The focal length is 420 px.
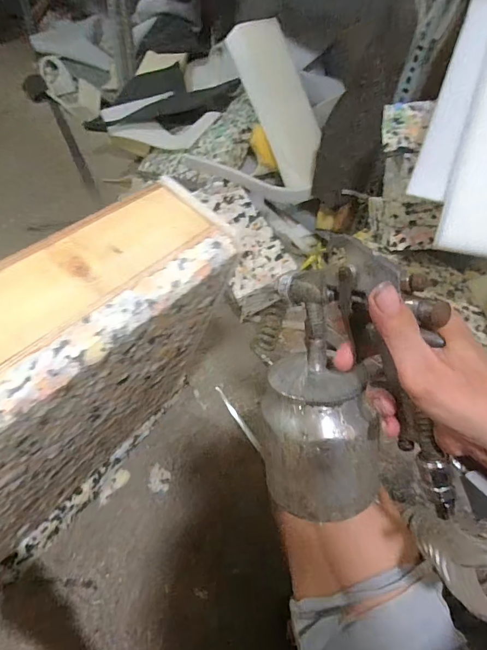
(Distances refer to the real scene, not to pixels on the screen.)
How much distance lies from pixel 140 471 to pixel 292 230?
2.845ft

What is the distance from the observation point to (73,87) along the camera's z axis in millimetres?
2024

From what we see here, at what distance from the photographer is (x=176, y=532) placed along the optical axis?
749 millimetres

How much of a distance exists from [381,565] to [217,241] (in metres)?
0.382

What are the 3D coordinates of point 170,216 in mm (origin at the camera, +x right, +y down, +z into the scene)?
(-81, -121, 461)

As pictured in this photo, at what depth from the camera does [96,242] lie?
41.7cm

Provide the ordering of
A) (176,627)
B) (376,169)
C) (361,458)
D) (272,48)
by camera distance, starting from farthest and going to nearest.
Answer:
(272,48) → (376,169) → (176,627) → (361,458)

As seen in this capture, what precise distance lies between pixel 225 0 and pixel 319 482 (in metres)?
2.152

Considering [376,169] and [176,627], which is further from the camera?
[376,169]

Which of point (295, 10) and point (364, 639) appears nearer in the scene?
point (364, 639)

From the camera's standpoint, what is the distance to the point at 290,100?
47.23 inches

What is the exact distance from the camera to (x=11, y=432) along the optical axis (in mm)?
320

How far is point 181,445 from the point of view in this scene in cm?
86.4

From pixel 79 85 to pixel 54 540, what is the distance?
207.9 centimetres

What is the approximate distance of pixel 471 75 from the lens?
61.0 cm

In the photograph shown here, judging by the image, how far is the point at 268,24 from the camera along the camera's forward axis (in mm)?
1111

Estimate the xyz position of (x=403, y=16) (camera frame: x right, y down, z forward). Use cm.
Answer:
(31.3, -60.5, 81.5)

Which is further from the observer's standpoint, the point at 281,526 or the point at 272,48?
the point at 272,48

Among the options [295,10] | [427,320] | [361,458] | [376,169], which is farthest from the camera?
[295,10]

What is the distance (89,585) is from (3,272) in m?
0.567

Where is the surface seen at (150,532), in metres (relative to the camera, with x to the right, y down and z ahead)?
(-0.166, 0.372, 0.747)

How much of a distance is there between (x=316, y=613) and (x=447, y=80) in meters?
0.731

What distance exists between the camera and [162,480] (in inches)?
31.10
